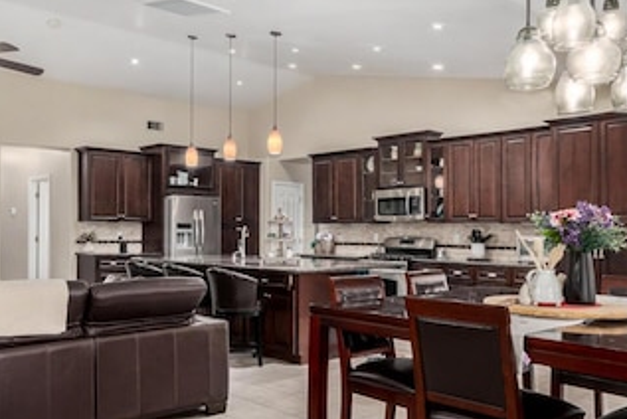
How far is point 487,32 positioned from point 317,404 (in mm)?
4329

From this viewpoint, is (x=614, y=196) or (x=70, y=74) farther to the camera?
(x=70, y=74)

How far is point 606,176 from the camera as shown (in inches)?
261

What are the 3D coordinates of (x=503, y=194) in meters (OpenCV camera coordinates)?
(2.12, -0.16, 7.52)

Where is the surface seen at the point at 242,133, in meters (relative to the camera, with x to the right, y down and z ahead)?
(-1.22, -1.28, 10.76)

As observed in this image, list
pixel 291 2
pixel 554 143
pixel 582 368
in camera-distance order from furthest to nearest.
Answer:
pixel 554 143, pixel 291 2, pixel 582 368

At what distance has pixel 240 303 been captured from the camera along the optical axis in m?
5.46

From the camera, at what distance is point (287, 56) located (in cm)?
798

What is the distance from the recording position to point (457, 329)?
2141 millimetres

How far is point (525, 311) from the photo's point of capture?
277cm

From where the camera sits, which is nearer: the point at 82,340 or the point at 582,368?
the point at 582,368

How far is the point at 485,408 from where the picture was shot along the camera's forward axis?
2.13m

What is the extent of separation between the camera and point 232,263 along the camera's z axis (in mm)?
6224

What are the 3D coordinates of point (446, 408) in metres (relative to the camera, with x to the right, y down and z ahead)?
(0.46, 0.70, 2.30)

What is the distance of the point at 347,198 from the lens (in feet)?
29.9

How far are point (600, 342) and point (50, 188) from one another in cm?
874

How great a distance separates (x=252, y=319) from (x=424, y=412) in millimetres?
4039

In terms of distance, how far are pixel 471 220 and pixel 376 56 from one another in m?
2.23

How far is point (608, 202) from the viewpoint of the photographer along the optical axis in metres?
6.64

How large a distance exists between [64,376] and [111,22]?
179 inches

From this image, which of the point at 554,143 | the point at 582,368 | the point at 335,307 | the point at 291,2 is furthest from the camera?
the point at 554,143

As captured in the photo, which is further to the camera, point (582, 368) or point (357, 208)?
point (357, 208)

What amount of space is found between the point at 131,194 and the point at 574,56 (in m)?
7.39
